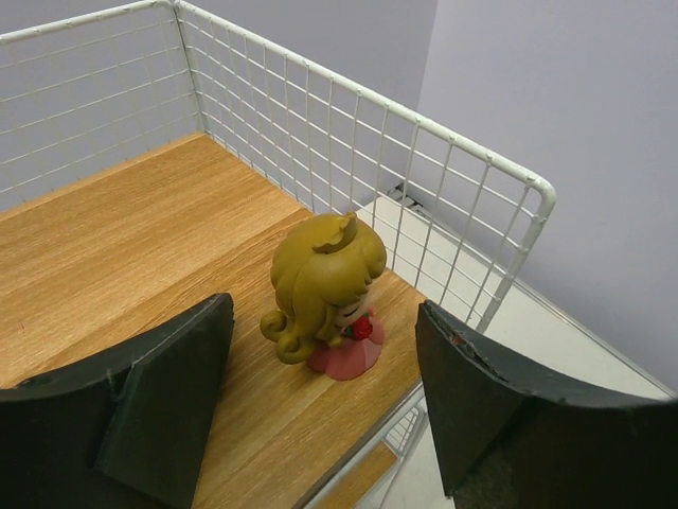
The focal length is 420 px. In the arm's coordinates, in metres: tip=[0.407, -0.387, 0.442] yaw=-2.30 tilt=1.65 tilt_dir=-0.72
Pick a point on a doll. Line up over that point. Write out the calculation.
Doll: at (323, 326)
Spot straight below the gripper: (322, 307)
Offset right in the picture ≈ 0.000 m
Offset up in the picture ≈ -0.021 m
Picture right, in the arm's axes = (cos(yaw), sin(yaw)) = (cos(-2.30), sin(-2.30)) = (-0.666, -0.746)
Picture up, in the arm's axes = (-sin(yaw), cos(yaw)) = (0.746, -0.666)
Move = offset right × picture right + offset up × picture up = 0.000 × (-0.666, -0.746) + (-0.021) × (0.746, -0.666) = (-0.016, 0.014) m
Target = tip + move = (0.407, -0.387) + (-0.016, 0.014) = (0.391, -0.373) m
Length of the move = √((-0.016)² + 0.014²) = 0.021 m
Lined up already (within 0.02 m)? 0.021 ≥ 0.02, so no
